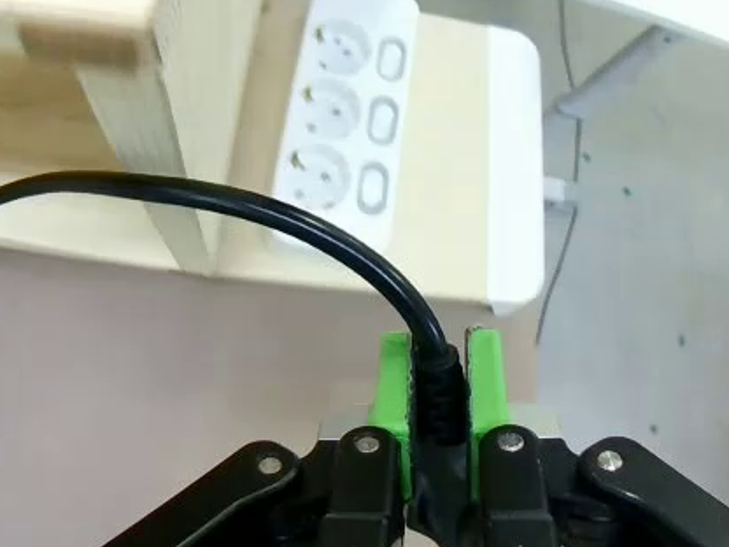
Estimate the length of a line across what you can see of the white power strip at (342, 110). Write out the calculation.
Actual span: about 7.1 cm
Edges: (289, 102), (405, 120)
Span in pixels = sqrt((405 - 289)^2 + (120 - 102)^2) = 117 px
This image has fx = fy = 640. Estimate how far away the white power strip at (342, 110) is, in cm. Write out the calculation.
Depth = focal length * actual span / span in pixels = 640 * 7.1 / 117 = 38.8 cm
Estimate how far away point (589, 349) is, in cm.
147.6
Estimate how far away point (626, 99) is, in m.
1.717
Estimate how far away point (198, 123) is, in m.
0.171
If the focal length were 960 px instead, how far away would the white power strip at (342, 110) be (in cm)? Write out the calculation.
Depth = focal length * actual span / span in pixels = 960 * 7.1 / 117 = 58.3 cm
